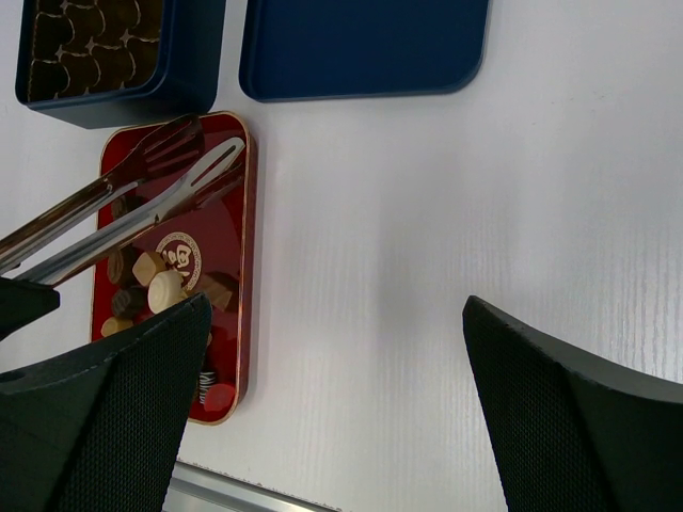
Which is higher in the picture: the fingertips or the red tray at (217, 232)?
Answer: the red tray at (217, 232)
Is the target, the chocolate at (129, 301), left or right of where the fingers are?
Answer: left
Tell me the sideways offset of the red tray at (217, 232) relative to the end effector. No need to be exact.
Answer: left by 0.10 m
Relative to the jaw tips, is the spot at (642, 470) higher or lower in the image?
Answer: lower
